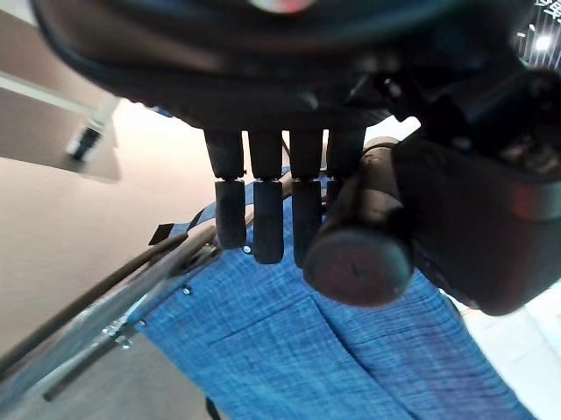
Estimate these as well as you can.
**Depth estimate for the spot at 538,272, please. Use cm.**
Roughly 5 centimetres.

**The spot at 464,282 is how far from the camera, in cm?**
About 7 centimetres.

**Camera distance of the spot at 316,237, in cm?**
8 centimetres.

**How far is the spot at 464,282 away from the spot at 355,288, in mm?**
They're about 27 millimetres apart.

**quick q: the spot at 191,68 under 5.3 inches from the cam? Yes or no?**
Yes.

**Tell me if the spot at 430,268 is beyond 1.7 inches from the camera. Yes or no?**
Yes.

